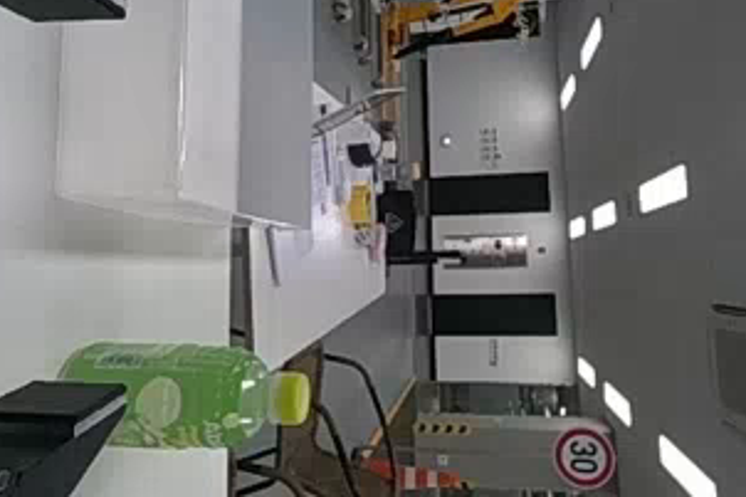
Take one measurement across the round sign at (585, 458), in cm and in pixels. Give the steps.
Physical size: about 48.2 cm
Edges: (554, 458), (616, 458)
Size in pixels = 616 - 554 = 62 px
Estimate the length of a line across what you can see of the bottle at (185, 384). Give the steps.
Physical size: about 6.1 cm
Edges: (185, 344), (185, 448)
Size in pixels = 448 - 344 = 104 px
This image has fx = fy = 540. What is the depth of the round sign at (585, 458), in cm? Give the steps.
Depth = focal length * physical size / size in pixels = 540 * 48.2 / 62 = 419.8 cm
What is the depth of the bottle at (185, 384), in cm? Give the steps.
Depth = focal length * physical size / size in pixels = 540 * 6.1 / 104 = 31.7 cm
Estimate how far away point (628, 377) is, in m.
6.073
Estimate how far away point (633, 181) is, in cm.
576.0
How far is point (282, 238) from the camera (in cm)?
100.8
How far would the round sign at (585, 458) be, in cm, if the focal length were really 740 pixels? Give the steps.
Depth = focal length * physical size / size in pixels = 740 * 48.2 / 62 = 575.3 cm
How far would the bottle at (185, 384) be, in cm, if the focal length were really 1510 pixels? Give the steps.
Depth = focal length * physical size / size in pixels = 1510 * 6.1 / 104 = 88.6 cm
